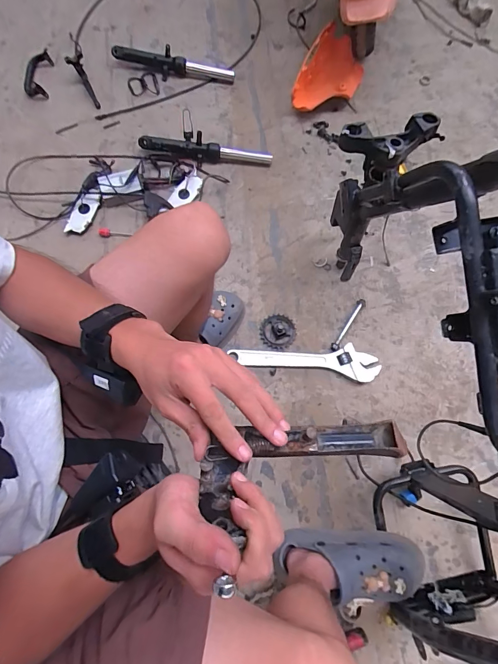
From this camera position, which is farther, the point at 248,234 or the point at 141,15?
the point at 141,15

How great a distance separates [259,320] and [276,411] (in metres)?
0.575

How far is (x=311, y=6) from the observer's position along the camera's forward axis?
115.9cm

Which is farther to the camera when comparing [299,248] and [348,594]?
[299,248]

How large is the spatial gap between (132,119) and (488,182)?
3.189 feet

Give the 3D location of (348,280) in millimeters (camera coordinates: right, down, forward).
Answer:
(255, -132, 918)

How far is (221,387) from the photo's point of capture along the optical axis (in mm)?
299

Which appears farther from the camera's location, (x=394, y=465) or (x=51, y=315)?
(x=394, y=465)

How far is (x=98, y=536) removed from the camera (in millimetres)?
298

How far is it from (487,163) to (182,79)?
39.51 inches

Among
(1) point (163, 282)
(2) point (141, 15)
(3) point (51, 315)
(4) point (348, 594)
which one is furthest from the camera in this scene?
(2) point (141, 15)

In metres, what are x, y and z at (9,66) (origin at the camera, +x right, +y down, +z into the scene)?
(-0.711, -0.787, 1.068)

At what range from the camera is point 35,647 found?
28.8 cm

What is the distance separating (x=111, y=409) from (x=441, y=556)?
2.425ft

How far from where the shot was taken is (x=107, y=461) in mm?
332

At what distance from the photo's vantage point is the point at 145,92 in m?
1.063

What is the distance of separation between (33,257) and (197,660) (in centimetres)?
42.4

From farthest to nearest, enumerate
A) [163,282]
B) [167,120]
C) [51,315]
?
1. [167,120]
2. [163,282]
3. [51,315]

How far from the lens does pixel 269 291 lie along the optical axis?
0.900 m

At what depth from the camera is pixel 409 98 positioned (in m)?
1.096

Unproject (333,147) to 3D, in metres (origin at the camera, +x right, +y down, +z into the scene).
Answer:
(0.243, -0.531, 1.037)

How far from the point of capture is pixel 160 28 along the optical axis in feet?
3.818

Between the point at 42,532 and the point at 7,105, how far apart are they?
117.3 centimetres
